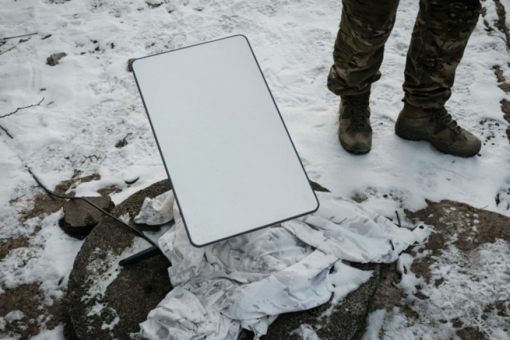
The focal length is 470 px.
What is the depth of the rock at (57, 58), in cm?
336.9
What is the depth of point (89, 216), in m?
2.47
